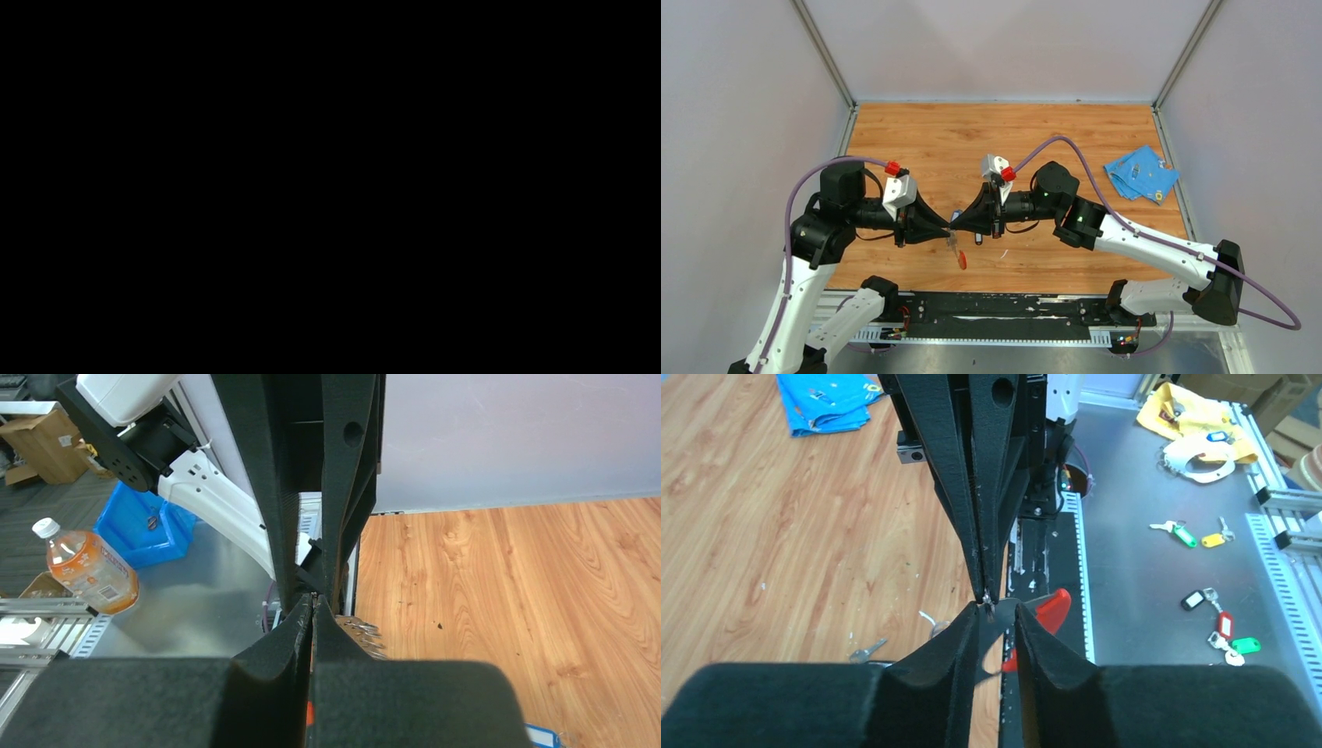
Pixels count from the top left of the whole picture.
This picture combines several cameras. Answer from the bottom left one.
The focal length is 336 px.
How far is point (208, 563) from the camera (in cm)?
69.2
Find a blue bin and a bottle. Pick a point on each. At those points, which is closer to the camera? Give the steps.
Blue bin: pixel (148, 530), depth ≈ 80.0 cm
Bottle: pixel (90, 576), depth ≈ 56.5 cm
Depths: 56.5 < 80.0
Answer: bottle
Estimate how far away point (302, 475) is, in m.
0.154
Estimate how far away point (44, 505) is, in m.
2.741
